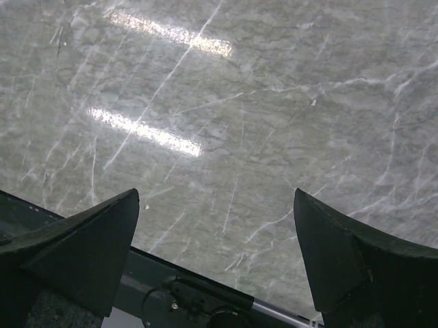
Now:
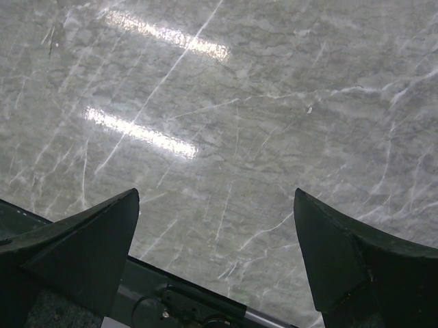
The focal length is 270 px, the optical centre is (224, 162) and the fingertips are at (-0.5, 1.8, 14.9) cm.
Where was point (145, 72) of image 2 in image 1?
[151, 69]
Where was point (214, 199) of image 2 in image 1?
[221, 192]
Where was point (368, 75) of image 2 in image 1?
[371, 66]
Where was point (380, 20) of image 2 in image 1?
[383, 12]
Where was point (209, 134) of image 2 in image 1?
[215, 128]
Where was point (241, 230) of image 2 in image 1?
[248, 223]
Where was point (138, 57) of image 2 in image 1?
[144, 54]
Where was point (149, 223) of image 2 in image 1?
[157, 216]
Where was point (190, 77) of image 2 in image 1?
[195, 72]
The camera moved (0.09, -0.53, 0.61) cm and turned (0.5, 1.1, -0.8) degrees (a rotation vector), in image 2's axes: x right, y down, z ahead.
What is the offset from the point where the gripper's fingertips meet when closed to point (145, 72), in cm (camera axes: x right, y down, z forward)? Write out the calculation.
Same point in image 1: (151, 69)
Lens distortion: small
Corrected for the turn = (151, 69) rotated by (-0.5, -1.1, 0.8) degrees = (147, 70)
Parallax in x = 147 - 145 = 2 px, too small to triangulate
Estimated depth ≈ 33.1 cm
Right of the camera = (x - centre x) × depth / focal length = (145 - 224) × 33.1 / 270 = -9.7 cm
Down from the camera = (y - centre y) × depth / focal length = (72 - 162) × 33.1 / 270 = -11.0 cm
Offset = (right, down, depth) - fingertips = (-9.7, -11.0, 33.1) - (-0.5, 1.8, 14.9) = (-9.2, -12.8, 18.2) cm
Would the fingertips close on that exact spot? no
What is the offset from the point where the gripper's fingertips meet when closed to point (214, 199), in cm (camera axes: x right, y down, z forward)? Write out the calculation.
Same point in image 1: (221, 192)
Lens distortion: small
Corrected for the turn = (221, 192) rotated by (-0.5, -1.1, 0.8) degrees = (215, 194)
Parallax in y = 194 - 199 = -5 px, too small to triangulate
Estimated depth ≈ 35.2 cm
Right of the camera = (x - centre x) × depth / focal length = (214 - 224) × 35.2 / 270 = -1.3 cm
Down from the camera = (y - centre y) × depth / focal length = (199 - 162) × 35.2 / 270 = 4.8 cm
Offset = (right, down, depth) - fingertips = (-1.3, 4.8, 35.2) - (-0.5, 1.8, 14.9) = (-0.8, 3.0, 20.3) cm
Would the fingertips close on that exact spot? no
